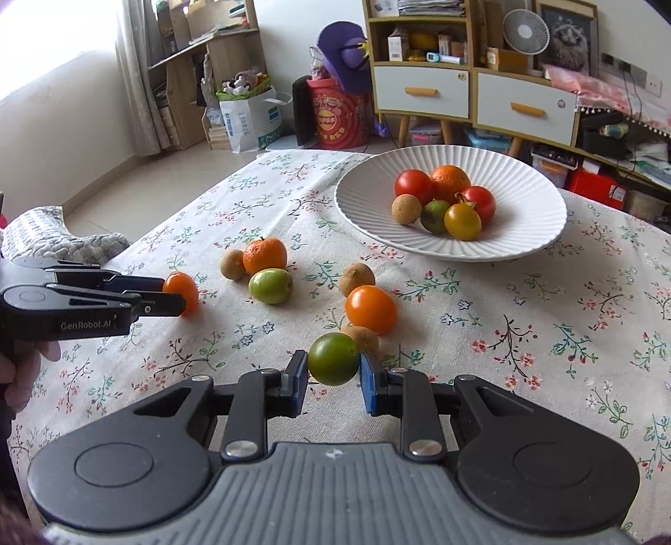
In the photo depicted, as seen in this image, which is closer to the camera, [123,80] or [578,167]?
[578,167]

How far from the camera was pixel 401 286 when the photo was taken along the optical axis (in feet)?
0.76

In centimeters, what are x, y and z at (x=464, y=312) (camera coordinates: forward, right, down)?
(20.4, 9.2, 1.9)

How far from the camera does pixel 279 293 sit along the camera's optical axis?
228 mm

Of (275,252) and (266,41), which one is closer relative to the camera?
(275,252)

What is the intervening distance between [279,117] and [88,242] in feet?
4.75

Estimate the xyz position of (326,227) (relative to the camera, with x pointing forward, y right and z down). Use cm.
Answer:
(29.7, -0.6, -5.5)

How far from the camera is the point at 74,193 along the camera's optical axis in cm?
157.1

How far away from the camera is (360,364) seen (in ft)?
0.44

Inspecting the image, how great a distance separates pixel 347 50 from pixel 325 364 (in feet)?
4.31

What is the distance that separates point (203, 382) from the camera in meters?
0.09

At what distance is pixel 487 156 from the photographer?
0.982 feet

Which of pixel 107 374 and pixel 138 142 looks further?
pixel 138 142

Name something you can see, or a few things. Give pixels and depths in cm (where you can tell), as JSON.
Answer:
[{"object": "grey quilted cushion", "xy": [63, 239]}, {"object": "white ribbed plate", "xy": [524, 227], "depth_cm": 22.0}, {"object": "dark green tomato", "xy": [334, 359], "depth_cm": 13.3}]

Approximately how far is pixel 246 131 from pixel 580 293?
1.62 meters

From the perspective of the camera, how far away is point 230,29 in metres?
1.19

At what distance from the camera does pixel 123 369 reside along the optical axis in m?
0.21

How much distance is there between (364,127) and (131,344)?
1.37 m
